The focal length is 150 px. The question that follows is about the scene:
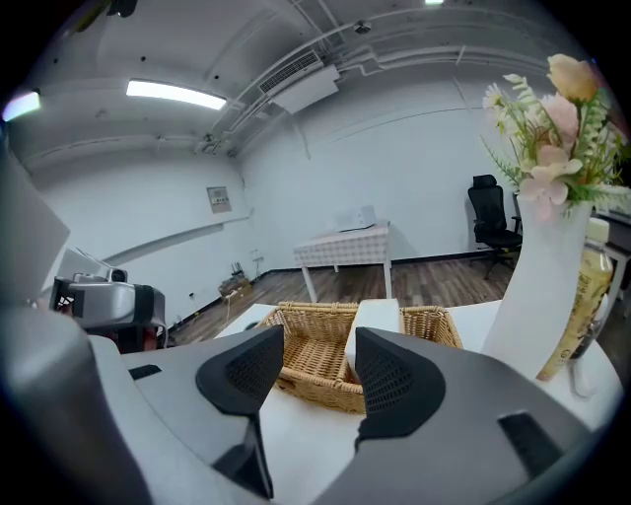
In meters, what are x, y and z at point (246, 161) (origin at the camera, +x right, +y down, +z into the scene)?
(-1.509, -2.021, 2.760)

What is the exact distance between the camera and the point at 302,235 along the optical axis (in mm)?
2703

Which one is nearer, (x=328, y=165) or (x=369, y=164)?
(x=369, y=164)

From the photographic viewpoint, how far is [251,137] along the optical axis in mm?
2386

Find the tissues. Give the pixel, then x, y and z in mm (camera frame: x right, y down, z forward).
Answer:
[378, 323], at (76, 85, 165)

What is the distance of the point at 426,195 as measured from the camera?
5.381 ft

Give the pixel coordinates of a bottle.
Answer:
(594, 286)

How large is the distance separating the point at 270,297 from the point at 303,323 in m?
2.122

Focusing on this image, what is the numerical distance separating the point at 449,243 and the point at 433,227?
33.2 centimetres

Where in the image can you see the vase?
(538, 286)

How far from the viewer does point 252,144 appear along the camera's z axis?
256.6 centimetres

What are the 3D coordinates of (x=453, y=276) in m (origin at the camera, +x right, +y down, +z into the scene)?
(1.603, 0.267, 1.366)

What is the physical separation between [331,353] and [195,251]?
9.324ft

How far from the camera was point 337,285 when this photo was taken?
2059 millimetres

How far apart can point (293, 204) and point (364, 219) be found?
1500 mm

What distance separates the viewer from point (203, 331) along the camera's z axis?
5.373 ft

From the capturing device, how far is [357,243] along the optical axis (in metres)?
1.265

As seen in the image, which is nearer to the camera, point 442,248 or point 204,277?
point 442,248

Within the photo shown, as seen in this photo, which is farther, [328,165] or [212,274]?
[212,274]

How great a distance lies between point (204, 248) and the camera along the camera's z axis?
7.508ft
